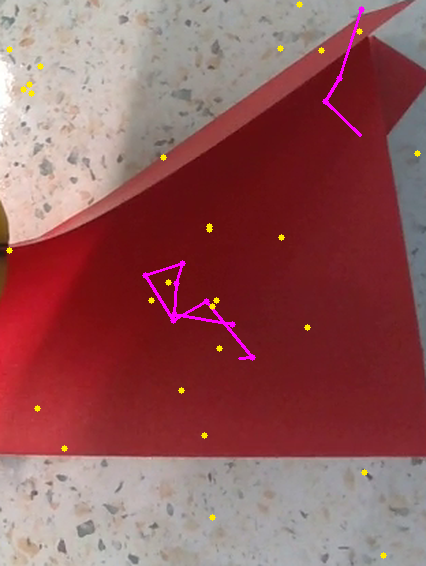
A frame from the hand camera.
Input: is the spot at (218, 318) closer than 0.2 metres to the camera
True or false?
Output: True.
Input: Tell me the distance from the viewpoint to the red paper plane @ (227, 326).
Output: About 0.114 metres.
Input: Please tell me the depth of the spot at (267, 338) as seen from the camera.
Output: About 0.112 metres.
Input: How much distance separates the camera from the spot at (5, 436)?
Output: About 0.124 metres.
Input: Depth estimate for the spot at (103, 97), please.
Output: About 0.116 metres.
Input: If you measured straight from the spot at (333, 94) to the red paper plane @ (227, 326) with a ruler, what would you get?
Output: About 0.052 metres.
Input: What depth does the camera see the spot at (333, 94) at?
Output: About 0.107 metres.
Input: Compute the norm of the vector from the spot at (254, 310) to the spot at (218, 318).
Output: About 0.008 metres.
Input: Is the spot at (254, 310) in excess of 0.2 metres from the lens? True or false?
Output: False.
